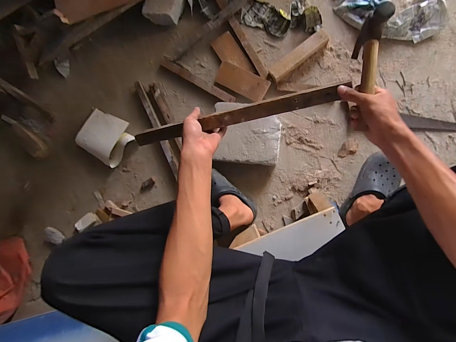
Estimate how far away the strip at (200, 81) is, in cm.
85.1
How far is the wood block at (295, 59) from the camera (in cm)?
80.2
